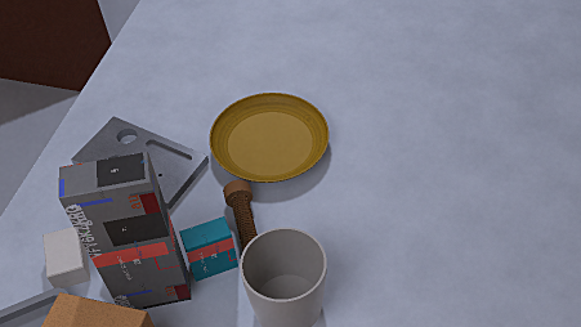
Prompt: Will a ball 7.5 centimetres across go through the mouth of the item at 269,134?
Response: Yes.

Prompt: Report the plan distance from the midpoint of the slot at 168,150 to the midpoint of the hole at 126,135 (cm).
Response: 5.9 centimetres.

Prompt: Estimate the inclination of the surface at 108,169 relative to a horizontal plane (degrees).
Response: 0 degrees.

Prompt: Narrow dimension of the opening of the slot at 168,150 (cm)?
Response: 1.3 centimetres.

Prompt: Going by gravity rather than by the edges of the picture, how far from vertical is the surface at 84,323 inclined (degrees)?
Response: 90 degrees.

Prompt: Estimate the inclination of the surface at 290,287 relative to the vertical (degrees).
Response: 90 degrees.

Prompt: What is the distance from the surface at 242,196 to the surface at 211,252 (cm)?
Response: 9.1 centimetres.

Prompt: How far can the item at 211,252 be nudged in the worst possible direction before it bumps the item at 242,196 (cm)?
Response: 0.8 centimetres.

